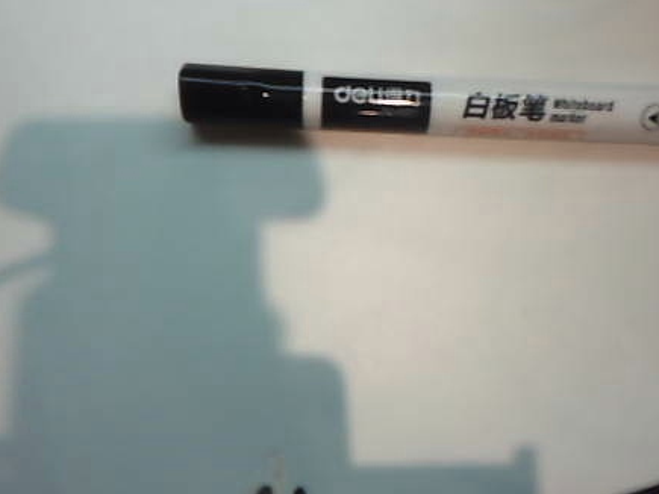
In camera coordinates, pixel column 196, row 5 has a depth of 184 mm.
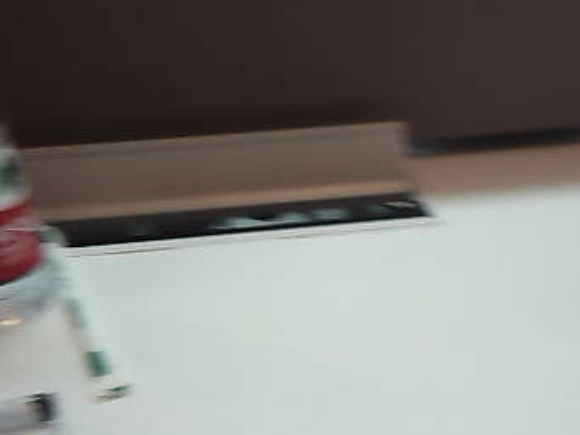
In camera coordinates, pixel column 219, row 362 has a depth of 487 mm.
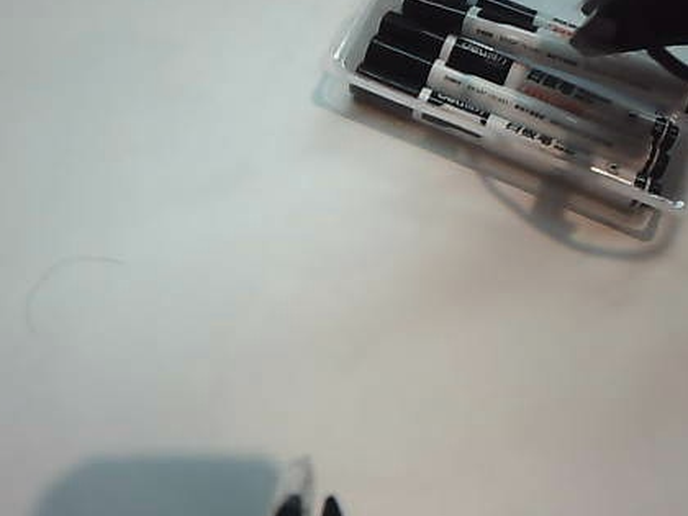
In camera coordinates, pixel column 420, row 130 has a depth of 338 mm.
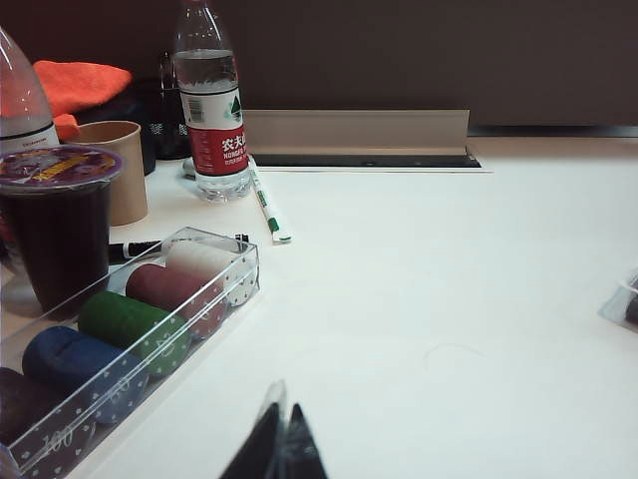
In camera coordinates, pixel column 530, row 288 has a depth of 379 mm.
